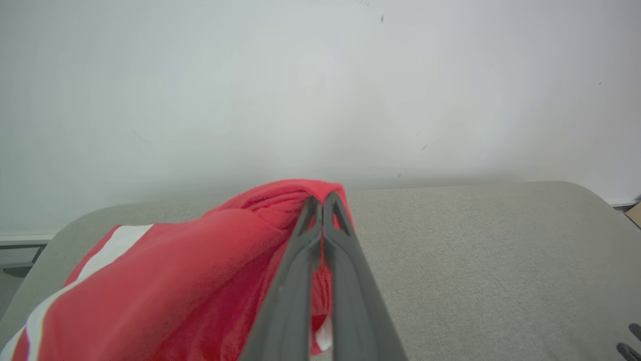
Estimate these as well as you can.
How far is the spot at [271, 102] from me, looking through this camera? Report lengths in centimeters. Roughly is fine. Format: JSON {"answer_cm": 40}
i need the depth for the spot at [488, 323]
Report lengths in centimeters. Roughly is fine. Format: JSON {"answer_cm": 27}
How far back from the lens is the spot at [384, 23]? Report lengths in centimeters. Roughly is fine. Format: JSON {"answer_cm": 34}
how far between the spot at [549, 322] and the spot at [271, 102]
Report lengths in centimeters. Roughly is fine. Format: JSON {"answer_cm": 48}
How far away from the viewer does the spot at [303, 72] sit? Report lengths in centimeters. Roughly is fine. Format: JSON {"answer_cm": 38}
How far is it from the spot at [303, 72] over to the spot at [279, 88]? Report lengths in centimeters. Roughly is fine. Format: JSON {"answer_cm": 5}
